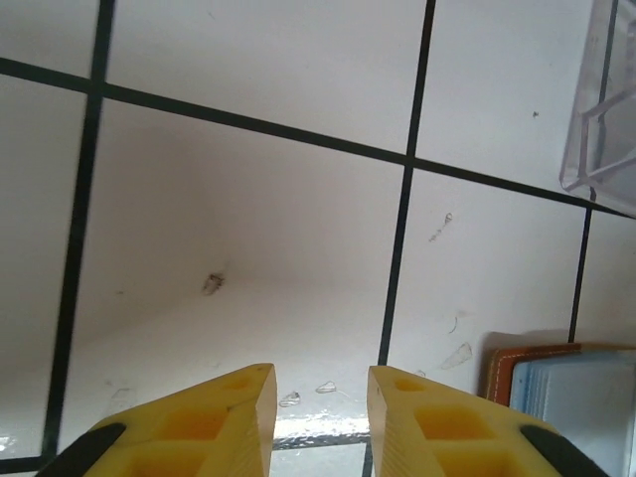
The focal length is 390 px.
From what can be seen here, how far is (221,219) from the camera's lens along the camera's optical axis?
11.7 centimetres

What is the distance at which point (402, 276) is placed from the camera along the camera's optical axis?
0.14m

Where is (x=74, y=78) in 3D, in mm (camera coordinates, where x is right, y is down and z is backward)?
(-63, -42, -101)

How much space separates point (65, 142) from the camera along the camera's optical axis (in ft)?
0.33

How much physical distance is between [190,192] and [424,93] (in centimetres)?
8.9

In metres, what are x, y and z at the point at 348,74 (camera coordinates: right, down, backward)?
(0.011, -0.055, -0.129)

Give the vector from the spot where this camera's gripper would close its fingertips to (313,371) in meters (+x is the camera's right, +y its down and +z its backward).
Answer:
(-0.002, 0.009, -0.037)

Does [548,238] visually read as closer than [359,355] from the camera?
No

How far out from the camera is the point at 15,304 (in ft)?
0.32

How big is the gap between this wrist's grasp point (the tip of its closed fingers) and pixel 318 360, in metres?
0.04

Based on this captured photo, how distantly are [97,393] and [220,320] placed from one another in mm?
37

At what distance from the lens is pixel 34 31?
97 millimetres

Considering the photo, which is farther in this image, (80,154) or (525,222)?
(525,222)

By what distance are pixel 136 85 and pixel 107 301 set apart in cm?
5.9

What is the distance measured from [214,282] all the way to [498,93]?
0.13 metres

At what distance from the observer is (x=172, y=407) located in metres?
0.07

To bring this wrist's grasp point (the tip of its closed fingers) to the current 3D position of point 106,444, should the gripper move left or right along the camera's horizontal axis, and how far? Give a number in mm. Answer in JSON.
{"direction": "left", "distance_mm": 33}

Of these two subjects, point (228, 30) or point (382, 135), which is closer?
point (228, 30)

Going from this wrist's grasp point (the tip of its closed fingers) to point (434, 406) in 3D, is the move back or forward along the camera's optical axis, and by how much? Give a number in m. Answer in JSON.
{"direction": "back", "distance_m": 0.024}

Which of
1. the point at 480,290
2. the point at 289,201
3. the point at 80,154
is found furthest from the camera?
the point at 480,290

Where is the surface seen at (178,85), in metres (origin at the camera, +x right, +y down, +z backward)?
(-0.039, -0.044, -0.110)

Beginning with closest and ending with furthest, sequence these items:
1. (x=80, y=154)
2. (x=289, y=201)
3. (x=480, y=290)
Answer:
1. (x=80, y=154)
2. (x=289, y=201)
3. (x=480, y=290)

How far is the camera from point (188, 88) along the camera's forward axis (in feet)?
0.36

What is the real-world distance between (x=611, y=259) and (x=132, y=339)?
20.8cm

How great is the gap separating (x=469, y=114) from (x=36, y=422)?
169 millimetres

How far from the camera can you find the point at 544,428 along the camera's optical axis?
0.205ft

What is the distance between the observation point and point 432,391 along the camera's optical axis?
75mm
